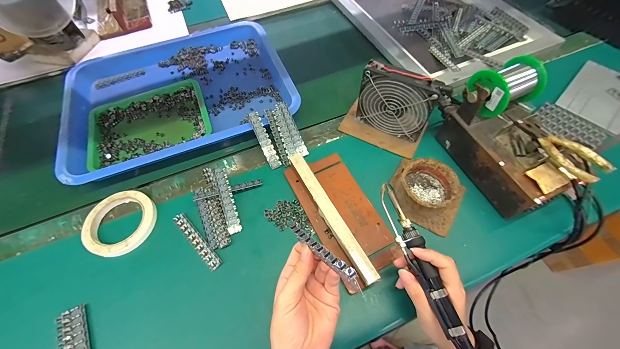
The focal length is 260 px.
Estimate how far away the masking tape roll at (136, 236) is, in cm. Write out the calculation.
Endpoints: (83, 223), (155, 223)
Physical span ≈ 11.5 cm
Apparent span = 155 - 83 = 72 px
Distance from the camera = focal length · physical span / apparent span = 260 · 11.5 / 72 = 41.5 cm
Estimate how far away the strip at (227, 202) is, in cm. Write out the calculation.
Endpoints: (219, 171), (236, 233)
Physical span ≈ 10.2 cm
Apparent span = √((236 - 219)² + (233 - 171)²) = 64 px
Distance from the camera = focal length · physical span / apparent span = 260 · 10.2 / 64 = 41.4 cm
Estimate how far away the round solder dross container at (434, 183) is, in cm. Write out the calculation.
Endpoints: (401, 184), (460, 184)
Physical span ≈ 9.3 cm
Apparent span = 460 - 401 = 59 px
Distance from the camera = focal length · physical span / apparent span = 260 · 9.3 / 59 = 41.0 cm
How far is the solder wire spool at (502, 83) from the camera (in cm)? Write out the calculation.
Endpoints: (468, 95), (540, 61)
Physical span ≈ 11.9 cm
Apparent span = √((540 - 468)² + (95 - 61)²) = 80 px
Distance from the camera = focal length · physical span / apparent span = 260 · 11.9 / 80 = 38.7 cm
